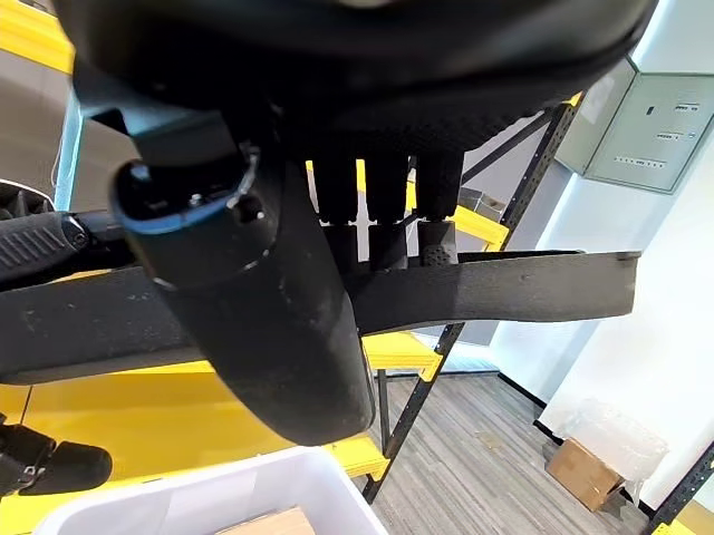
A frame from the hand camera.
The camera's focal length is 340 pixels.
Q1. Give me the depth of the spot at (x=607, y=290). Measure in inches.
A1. 4.0 in.

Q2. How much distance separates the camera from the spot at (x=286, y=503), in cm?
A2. 57.1 cm.

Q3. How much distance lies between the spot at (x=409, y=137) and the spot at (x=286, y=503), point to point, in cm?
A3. 66.0 cm.

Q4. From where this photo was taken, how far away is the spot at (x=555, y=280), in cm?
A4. 10.3 cm.

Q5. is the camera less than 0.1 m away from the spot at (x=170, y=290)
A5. Yes.

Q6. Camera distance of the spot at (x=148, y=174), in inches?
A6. 2.1 in.

